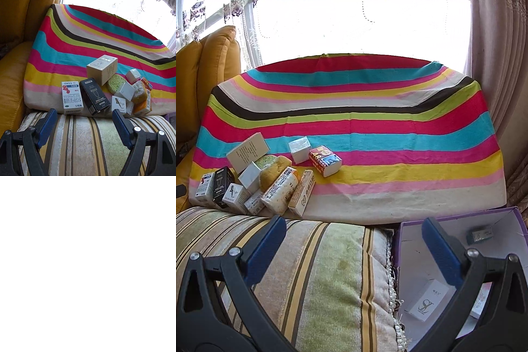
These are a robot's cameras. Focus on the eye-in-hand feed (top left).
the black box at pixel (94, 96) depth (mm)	201
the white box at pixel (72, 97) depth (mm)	187
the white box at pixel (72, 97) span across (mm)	40
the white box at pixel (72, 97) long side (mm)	70
